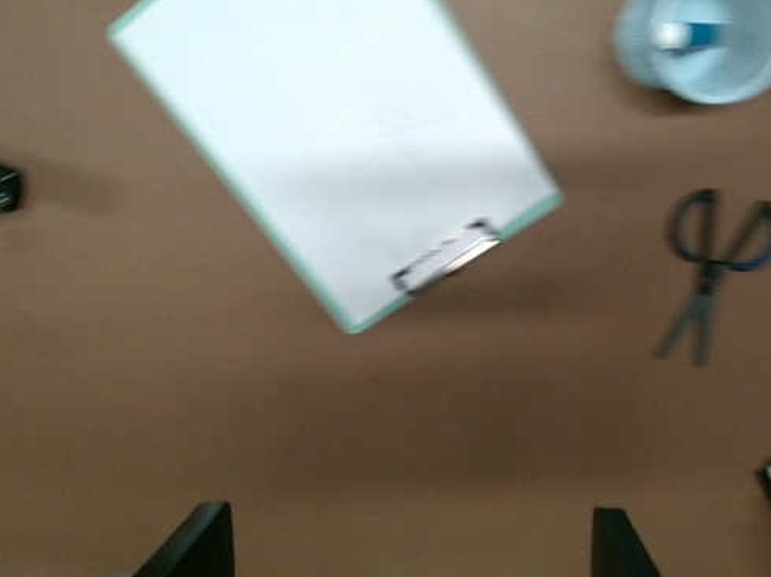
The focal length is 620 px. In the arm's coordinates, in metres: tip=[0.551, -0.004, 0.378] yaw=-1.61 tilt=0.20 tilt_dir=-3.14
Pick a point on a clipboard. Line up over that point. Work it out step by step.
Clipboard: pixel (304, 52)
Where the gripper would land: (436, 231)
Offset right in the picture ≈ -0.100 m
Offset up in the picture ≈ 0.144 m
Picture right, in the arm's axes = (cos(yaw), sin(yaw)) = (cos(-1.61), sin(-1.61)) = (-0.039, -0.999)
Picture up, in the arm's axes = (-sin(yaw), cos(yaw)) = (0.999, -0.039)
Move = offset right × picture right + offset up × picture up = -0.100 × (-0.039, -0.999) + 0.144 × (0.999, -0.039) = (0.148, 0.094) m
New position = tip + move = (0.551, -0.004) + (0.148, 0.094) = (0.699, 0.090) m
Distance to move = √(0.148² + 0.094²) = 0.175 m
Lined up already (within 0.02 m)? 0.175 ≥ 0.02, so no
